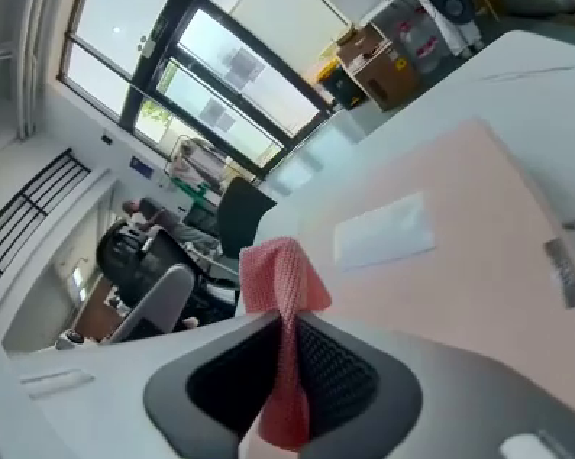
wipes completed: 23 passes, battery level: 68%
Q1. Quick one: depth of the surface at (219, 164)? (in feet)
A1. 10.0

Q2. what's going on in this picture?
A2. a dark gripper is holding a piece of reddish fabric over a white table with a flat pink surface on it, in a bright room with chairs, glass doors and a person sitting in the background.

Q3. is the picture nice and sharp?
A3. no, it's a bit soft and blurry

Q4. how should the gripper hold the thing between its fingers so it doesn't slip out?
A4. pinch a thick, bunched-up part firmly

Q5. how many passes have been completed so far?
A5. 23 passes have been completed.

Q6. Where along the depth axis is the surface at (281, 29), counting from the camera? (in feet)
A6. 6.4

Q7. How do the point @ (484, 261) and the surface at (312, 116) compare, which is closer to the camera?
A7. point @ (484, 261)

